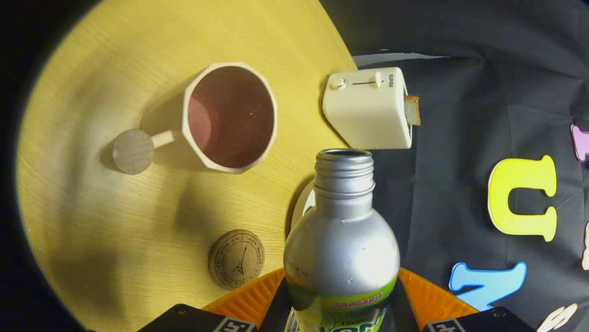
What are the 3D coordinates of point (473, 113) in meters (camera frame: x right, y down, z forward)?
(0.648, -0.247, 0.619)

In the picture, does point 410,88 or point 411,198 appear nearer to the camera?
point 411,198

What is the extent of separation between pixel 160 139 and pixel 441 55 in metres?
1.120

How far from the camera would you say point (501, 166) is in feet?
1.658

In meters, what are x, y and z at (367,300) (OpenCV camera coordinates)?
(0.032, 0.075, 0.086)

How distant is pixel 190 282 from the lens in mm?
196

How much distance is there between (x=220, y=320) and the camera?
70 mm

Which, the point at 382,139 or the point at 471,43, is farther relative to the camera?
the point at 471,43

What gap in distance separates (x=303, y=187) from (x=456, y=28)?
3.128ft

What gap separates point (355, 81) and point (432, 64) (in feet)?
2.338

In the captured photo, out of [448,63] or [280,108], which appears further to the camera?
[448,63]

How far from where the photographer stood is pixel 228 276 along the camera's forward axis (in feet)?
0.763

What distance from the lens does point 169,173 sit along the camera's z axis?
0.204m

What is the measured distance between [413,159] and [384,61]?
0.604 meters

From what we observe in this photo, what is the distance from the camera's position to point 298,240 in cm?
10.2

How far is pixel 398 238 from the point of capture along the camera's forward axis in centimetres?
59.5

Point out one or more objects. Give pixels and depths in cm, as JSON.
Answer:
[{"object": "cup", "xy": [230, 118], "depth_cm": 20.1}]

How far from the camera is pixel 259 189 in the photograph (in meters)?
0.305
